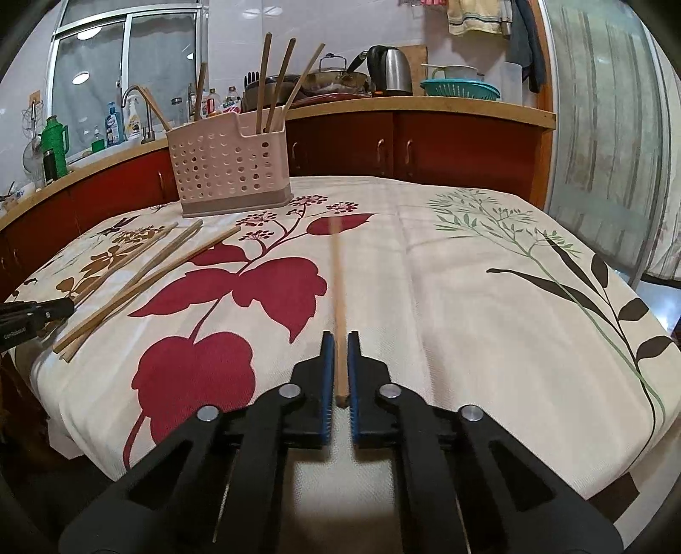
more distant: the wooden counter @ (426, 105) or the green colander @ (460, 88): green colander
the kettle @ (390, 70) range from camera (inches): 26
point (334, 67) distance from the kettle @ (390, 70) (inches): 11
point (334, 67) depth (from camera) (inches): 32
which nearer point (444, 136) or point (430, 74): point (444, 136)
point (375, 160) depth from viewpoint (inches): 27
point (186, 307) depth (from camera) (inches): 6
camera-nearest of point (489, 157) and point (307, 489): point (307, 489)
